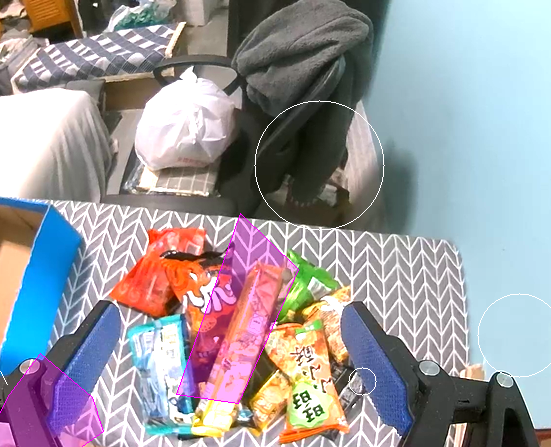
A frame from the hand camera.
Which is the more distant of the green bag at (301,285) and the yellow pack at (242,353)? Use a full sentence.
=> For the green bag at (301,285) versus the yellow pack at (242,353), the deeper object is the green bag.
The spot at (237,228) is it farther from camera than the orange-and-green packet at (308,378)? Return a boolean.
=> true
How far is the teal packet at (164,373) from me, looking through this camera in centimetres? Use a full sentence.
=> Looking through the camera, the teal packet at (164,373) is about 31.8 centimeters away.
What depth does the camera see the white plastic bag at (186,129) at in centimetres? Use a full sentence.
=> In this image, the depth of the white plastic bag at (186,129) is roughly 66.7 centimeters.
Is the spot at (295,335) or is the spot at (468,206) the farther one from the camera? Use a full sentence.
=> In this photo, of the spot at (295,335) and the spot at (468,206), the more distant one is the spot at (468,206).
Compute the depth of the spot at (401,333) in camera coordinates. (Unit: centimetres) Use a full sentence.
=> The z-distance from the camera to the spot at (401,333) is 40.4 centimeters.
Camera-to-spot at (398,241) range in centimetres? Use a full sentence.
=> The distance from the camera to the spot at (398,241) is 47.7 centimeters.
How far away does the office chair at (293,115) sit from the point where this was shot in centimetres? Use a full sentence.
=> The distance between the camera and the office chair at (293,115) comes out to 45.1 centimeters.
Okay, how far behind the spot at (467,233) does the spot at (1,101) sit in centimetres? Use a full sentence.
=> The spot at (1,101) sits deeper in the scene than the spot at (467,233), by 48.2 centimeters.
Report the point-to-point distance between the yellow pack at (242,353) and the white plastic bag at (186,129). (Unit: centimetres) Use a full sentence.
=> The real-world distance between the yellow pack at (242,353) and the white plastic bag at (186,129) is approximately 54.1 centimeters.
